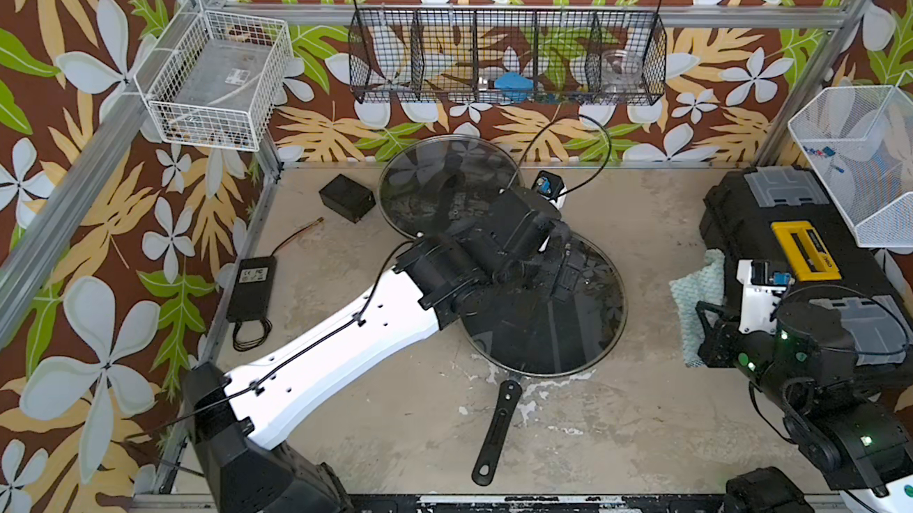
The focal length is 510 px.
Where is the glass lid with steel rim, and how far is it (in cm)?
(519, 325), 77.7 cm
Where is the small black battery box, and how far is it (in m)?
(345, 196), 1.131 m
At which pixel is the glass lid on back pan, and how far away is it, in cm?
(437, 189), 95.4 cm
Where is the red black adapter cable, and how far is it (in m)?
(240, 347), 0.927 m
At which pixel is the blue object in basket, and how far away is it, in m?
(512, 84), 0.959 m
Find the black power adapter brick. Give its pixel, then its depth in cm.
(250, 298), 98.5 cm
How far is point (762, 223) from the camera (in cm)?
91.1
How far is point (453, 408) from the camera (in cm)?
87.1
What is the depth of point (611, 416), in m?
0.866
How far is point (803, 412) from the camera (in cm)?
52.0
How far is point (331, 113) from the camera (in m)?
1.160
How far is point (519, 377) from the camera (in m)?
0.826
